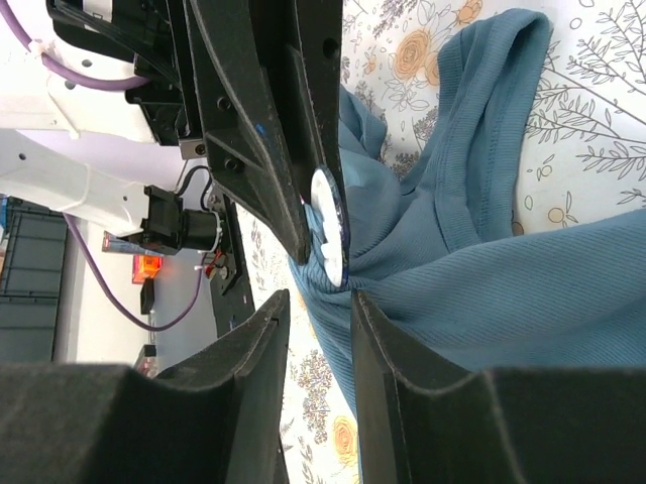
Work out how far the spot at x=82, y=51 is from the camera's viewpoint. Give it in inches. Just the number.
10.5

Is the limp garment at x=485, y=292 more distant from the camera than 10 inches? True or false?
False

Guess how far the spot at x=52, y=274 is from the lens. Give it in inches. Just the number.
90.7

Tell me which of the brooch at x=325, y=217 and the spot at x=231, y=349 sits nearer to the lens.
spot at x=231, y=349

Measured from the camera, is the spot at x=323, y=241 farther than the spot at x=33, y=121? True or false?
False

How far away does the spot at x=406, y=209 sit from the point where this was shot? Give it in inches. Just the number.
10.1

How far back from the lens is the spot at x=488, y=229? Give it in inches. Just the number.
9.6

